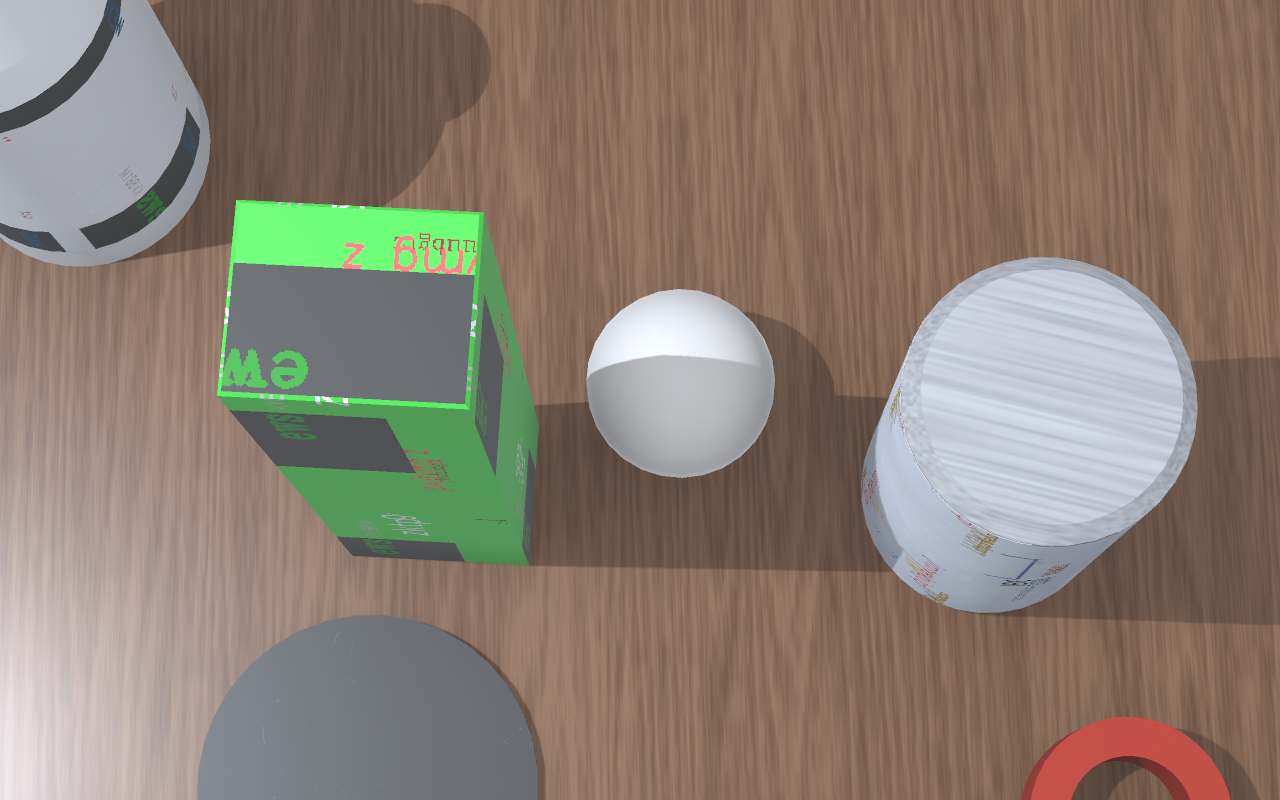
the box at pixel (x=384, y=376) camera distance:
17.8 in
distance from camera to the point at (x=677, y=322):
24.0 in
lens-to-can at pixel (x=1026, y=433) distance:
20.8 in
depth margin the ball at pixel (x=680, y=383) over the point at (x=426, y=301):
5.9 in
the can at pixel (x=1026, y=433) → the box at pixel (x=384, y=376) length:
6.0 in
